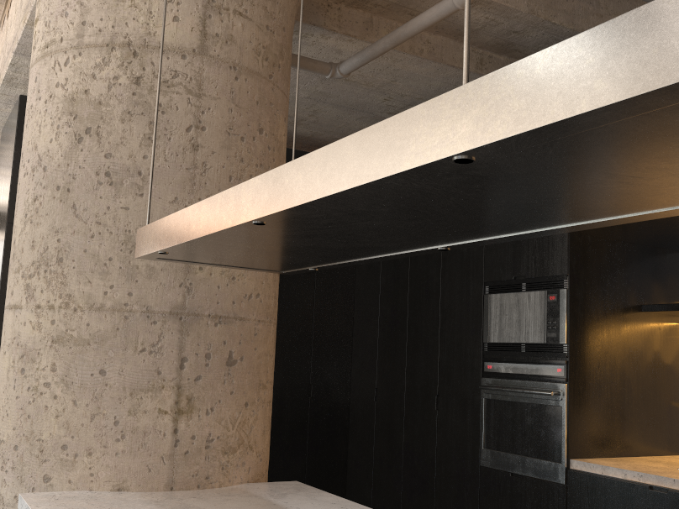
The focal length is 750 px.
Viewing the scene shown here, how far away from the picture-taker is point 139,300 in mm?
2549

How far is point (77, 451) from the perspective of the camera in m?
2.47

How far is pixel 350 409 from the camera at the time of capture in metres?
5.85

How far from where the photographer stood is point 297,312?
18.7 ft

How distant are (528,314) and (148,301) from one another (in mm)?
2493

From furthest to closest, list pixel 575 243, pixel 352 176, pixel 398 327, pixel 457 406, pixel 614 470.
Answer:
pixel 398 327 > pixel 457 406 > pixel 575 243 > pixel 614 470 > pixel 352 176

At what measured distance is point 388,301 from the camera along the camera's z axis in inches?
219

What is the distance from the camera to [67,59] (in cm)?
272

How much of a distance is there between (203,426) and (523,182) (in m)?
1.81

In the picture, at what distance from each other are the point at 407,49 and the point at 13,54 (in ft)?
7.29

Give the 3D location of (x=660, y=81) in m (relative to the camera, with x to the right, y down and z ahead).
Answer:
(0.31, -0.16, 0.72)

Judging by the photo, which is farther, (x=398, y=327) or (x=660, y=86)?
(x=398, y=327)

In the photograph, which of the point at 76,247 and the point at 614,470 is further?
the point at 614,470

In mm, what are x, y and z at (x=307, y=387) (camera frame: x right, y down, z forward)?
(-242, 1020, 5697)

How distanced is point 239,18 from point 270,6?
197 mm

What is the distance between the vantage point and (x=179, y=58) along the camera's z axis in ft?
8.82

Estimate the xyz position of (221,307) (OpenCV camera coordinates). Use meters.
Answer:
(-0.43, 0.19, 2.68)

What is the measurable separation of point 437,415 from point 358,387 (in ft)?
3.25

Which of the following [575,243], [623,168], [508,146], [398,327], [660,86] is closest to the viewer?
[660,86]

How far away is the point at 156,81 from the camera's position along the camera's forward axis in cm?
266

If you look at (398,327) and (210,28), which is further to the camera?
(398,327)

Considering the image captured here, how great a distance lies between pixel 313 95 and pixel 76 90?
8.20 feet

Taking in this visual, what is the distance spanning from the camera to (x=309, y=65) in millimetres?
3949
